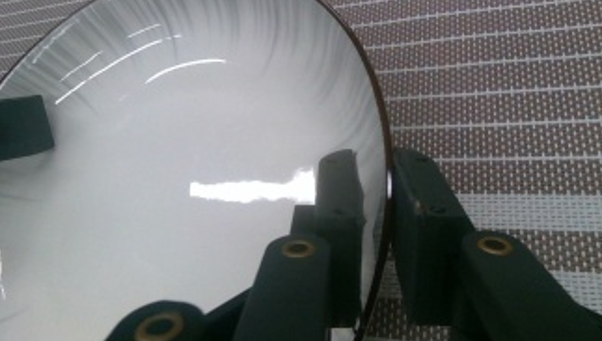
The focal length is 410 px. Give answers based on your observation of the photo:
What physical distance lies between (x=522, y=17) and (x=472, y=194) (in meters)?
0.076

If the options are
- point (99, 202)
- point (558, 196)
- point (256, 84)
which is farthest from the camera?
point (99, 202)

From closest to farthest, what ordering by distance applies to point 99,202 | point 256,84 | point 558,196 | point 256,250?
1. point 558,196
2. point 256,250
3. point 256,84
4. point 99,202

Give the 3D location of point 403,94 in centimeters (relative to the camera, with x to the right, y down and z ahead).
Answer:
(4.0, -3.0, 15.5)

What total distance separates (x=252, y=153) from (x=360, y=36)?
2.74 inches

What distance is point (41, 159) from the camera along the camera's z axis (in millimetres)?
190

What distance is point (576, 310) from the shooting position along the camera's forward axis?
0.049 meters

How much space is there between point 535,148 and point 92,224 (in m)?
0.180

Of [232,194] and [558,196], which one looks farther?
[232,194]

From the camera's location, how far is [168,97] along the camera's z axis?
0.181 metres

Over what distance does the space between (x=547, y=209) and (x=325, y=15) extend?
0.307 ft

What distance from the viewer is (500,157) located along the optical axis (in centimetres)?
13.2

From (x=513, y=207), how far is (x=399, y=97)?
0.058 meters

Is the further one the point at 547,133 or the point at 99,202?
the point at 99,202

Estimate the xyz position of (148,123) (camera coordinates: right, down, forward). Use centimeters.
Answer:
(-6.7, -2.1, 18.4)

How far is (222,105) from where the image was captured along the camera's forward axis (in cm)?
17.2

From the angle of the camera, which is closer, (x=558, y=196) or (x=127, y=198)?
(x=558, y=196)

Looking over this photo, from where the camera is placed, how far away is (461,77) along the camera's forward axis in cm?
14.8

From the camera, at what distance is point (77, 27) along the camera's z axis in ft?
0.564

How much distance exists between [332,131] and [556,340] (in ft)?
0.335

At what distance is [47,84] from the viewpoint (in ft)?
0.595

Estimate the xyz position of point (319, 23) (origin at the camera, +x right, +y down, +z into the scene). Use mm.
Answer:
(6, -50, 135)

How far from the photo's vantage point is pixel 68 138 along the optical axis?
18.9 centimetres
